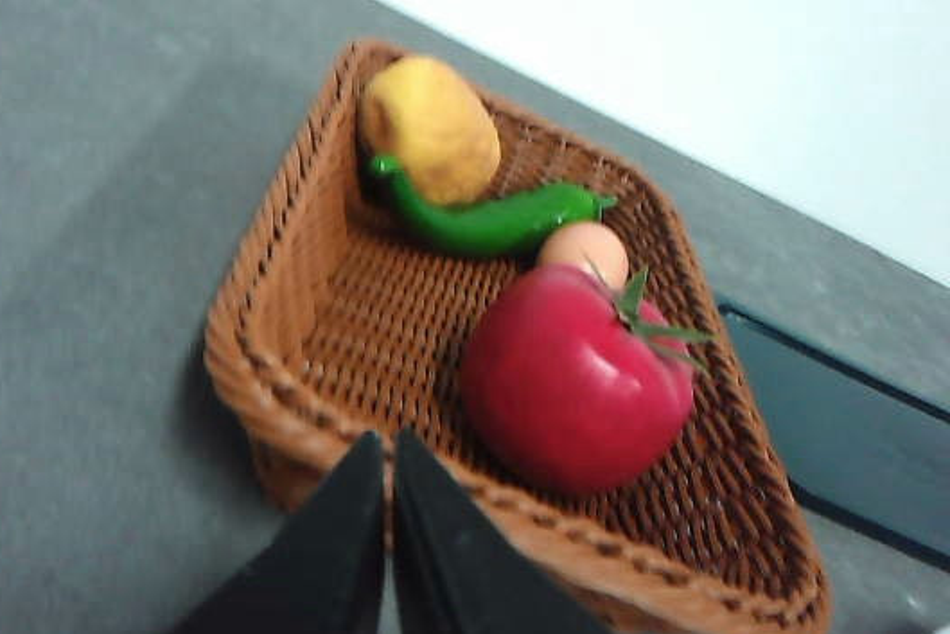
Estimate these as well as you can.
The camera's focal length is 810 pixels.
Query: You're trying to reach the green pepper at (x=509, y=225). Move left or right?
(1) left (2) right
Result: 2
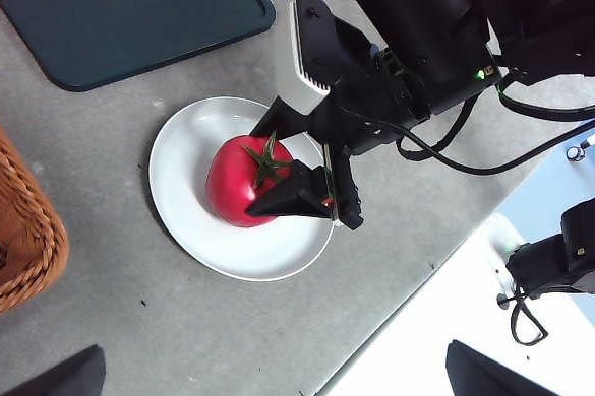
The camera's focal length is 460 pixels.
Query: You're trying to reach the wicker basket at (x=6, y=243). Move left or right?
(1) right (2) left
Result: 2
